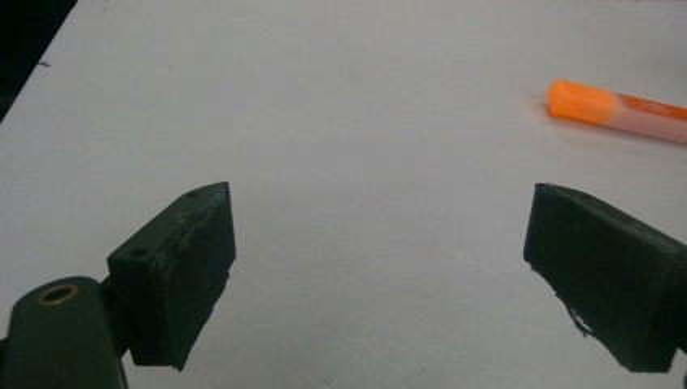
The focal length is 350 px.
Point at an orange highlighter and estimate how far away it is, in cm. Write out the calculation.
Position in the image: (616, 111)
Endpoints: (614, 128), (621, 95)
Span in the image = sqrt((621 - 614)**2 + (128 - 95)**2) = 34 px
Physical span ~ 2.4 cm
Depth = focal length * physical span / span in the image = 350 * 2.4 / 34 = 24.7 cm
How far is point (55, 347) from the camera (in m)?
0.049
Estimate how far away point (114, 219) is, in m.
0.156
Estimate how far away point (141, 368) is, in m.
0.102
